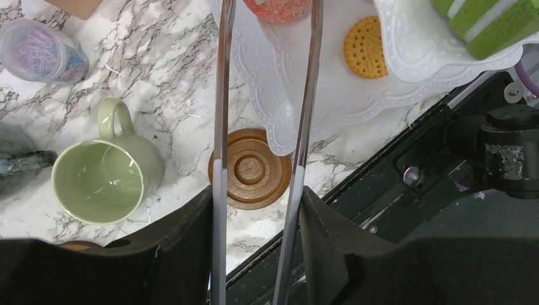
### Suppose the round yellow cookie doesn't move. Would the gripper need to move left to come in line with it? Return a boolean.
false

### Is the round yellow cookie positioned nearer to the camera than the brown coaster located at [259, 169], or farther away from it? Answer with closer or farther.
closer

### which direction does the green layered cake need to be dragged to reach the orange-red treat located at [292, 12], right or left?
left

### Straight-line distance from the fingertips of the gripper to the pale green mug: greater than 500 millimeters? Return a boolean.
false

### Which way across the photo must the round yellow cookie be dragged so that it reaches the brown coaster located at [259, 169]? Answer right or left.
left

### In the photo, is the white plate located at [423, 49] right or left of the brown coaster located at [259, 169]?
right

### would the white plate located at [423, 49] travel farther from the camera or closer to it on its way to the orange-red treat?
farther

